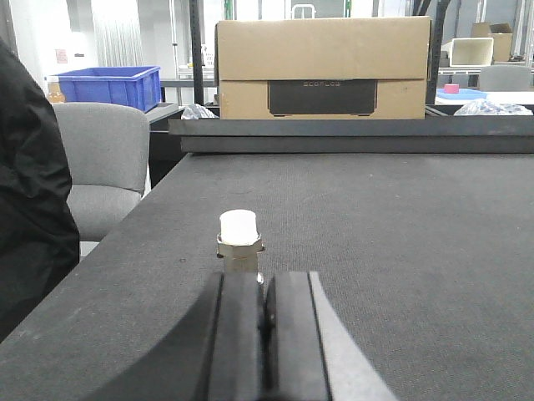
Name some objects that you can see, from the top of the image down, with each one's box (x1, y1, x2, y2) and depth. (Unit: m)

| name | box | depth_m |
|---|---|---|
| large cardboard box | [217, 17, 430, 119] | 0.927 |
| black jacket | [0, 40, 79, 341] | 0.705 |
| blue plastic crate | [57, 66, 161, 112] | 1.622 |
| clear plastic bag | [454, 99, 533, 115] | 1.773 |
| gray chair | [54, 103, 149, 241] | 1.213 |

